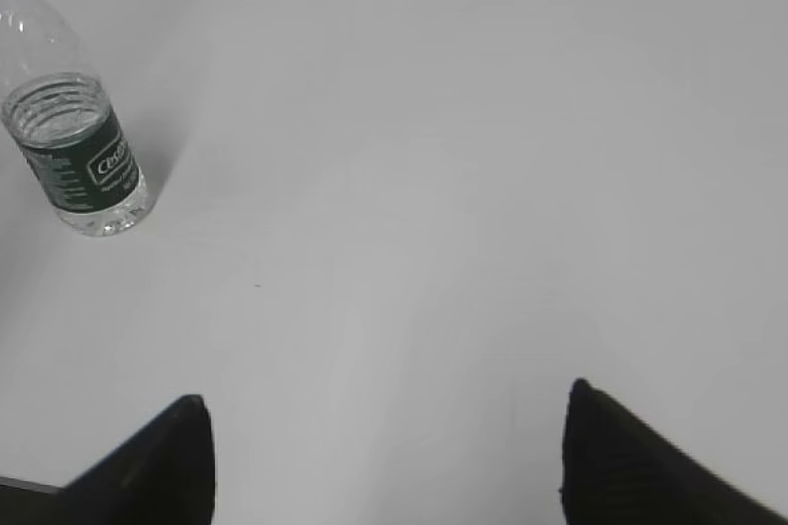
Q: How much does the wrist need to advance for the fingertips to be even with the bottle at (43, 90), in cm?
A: 26.9
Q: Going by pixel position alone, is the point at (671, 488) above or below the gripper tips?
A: below
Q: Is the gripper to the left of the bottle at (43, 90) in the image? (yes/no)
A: no
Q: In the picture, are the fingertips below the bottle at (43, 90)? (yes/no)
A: yes
